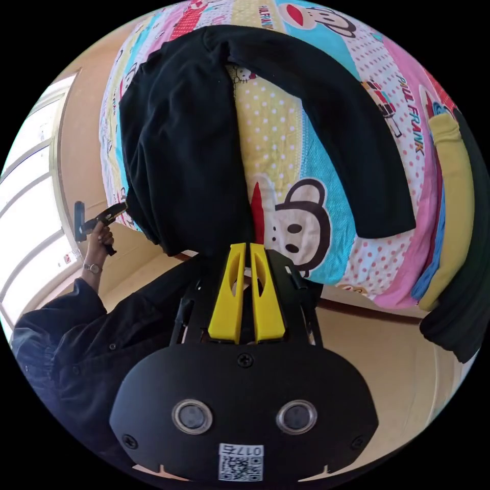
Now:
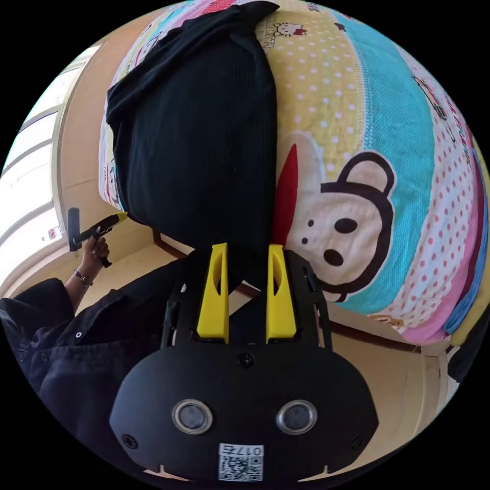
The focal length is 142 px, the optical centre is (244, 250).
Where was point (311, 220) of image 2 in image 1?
[274, 227]
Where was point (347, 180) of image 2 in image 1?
[291, 200]
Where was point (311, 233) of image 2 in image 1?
[276, 234]
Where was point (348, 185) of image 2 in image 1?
[291, 203]
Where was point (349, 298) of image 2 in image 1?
[311, 273]
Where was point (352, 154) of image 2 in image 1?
[292, 183]
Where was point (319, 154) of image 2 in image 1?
[272, 187]
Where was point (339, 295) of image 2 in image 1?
[304, 272]
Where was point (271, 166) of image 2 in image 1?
[245, 199]
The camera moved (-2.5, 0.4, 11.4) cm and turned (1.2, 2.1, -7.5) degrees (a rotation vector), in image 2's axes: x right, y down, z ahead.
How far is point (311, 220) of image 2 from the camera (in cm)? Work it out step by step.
Same point in image 1: (274, 227)
Lens distortion: too large to triangulate
Depth by eye ≈ 14.8 cm
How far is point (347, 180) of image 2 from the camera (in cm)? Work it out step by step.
Same point in image 1: (291, 200)
Lens distortion: too large to triangulate
Depth by eye ≈ 11.3 cm
